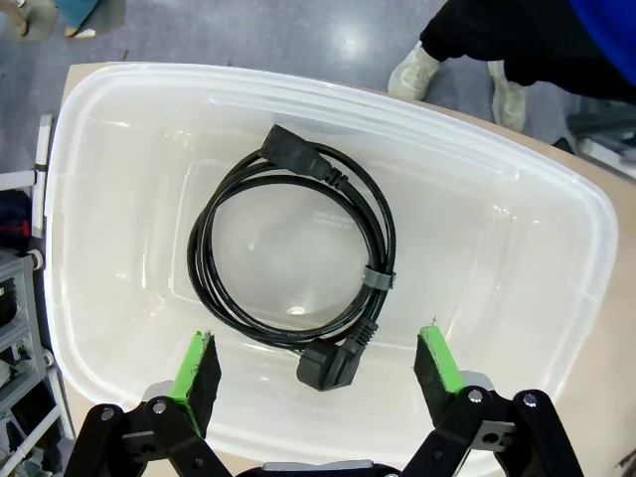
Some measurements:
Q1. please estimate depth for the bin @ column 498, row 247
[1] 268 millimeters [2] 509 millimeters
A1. 1

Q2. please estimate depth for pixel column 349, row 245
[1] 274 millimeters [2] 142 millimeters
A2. 1

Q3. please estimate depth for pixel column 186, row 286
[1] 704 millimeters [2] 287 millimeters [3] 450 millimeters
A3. 2

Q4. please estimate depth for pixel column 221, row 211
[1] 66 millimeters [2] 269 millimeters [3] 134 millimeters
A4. 2

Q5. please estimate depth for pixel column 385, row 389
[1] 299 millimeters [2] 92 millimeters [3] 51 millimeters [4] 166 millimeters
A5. 1

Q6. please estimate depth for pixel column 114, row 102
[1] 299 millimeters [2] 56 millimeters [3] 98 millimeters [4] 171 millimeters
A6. 4

